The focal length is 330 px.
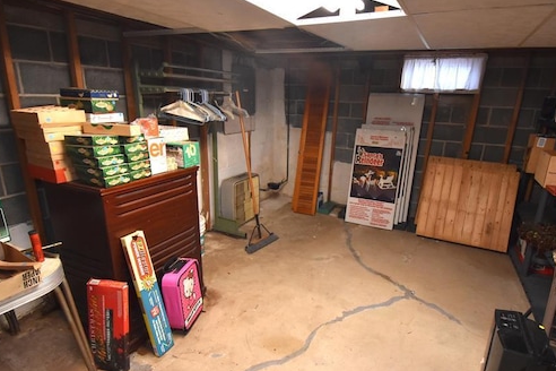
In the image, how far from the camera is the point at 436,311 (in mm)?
2487

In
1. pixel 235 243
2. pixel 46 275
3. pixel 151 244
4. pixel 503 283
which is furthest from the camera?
pixel 235 243

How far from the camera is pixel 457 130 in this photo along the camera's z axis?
3.94m

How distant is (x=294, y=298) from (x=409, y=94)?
2.89 metres

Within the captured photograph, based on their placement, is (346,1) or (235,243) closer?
(346,1)

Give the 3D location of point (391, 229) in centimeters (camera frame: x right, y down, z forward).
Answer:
(144, 55, 407)

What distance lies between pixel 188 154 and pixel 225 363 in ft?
4.60

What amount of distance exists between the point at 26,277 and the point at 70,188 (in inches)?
25.3

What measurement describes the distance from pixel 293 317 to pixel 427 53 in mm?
3224

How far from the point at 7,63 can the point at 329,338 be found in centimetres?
264

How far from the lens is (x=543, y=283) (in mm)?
2739

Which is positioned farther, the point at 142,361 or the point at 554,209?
the point at 554,209

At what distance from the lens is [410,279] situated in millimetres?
2929

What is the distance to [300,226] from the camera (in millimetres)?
4127

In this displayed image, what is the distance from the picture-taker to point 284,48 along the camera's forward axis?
3616 millimetres

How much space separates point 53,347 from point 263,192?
3409 millimetres

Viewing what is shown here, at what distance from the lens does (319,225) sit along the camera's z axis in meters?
4.17

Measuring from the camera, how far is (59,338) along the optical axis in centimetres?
221

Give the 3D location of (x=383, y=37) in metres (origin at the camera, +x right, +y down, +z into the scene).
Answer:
(0.83, -1.15, 2.60)

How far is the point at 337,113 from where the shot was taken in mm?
4515

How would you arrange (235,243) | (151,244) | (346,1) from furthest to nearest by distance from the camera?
1. (235,243)
2. (151,244)
3. (346,1)

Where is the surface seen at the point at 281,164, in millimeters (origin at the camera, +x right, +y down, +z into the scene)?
(75, -319, 5206)
